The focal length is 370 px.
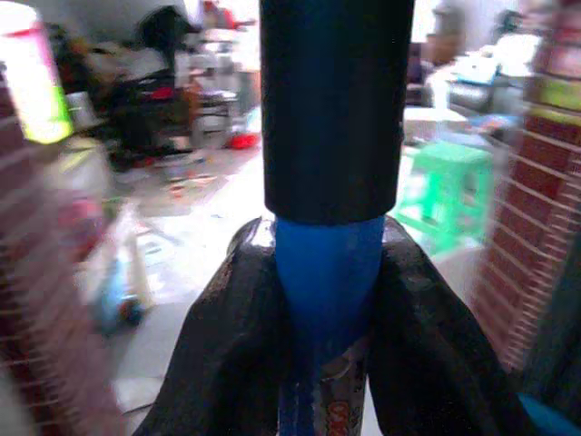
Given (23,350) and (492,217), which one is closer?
(23,350)

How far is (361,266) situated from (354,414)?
1.82 inches

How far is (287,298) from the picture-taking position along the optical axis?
0.221 ft

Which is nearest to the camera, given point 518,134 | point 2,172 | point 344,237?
point 344,237

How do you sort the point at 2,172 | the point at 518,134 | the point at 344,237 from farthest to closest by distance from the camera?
the point at 518,134, the point at 2,172, the point at 344,237

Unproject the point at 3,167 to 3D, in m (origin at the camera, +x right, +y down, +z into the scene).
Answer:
(-0.405, -0.064, 0.518)

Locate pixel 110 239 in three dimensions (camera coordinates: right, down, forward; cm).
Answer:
(-46.4, 6.7, 94.0)

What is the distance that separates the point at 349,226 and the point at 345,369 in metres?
0.033

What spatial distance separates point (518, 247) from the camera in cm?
68.8

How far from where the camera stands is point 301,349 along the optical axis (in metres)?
0.071

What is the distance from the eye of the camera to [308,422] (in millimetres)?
80

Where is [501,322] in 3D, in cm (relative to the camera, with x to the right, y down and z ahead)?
(42.5, 22.1, 74.7)

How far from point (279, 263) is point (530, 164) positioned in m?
0.716

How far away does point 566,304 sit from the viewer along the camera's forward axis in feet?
2.152

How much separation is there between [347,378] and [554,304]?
75.7 centimetres

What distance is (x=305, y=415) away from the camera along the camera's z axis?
0.079m

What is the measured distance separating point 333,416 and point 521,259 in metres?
0.733

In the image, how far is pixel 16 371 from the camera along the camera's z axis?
0.563 meters

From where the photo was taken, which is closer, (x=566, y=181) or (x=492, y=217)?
(x=566, y=181)

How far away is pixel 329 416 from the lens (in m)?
0.080

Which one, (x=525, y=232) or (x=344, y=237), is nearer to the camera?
(x=344, y=237)

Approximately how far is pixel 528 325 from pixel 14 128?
941 mm

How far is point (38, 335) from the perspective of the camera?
0.562 m
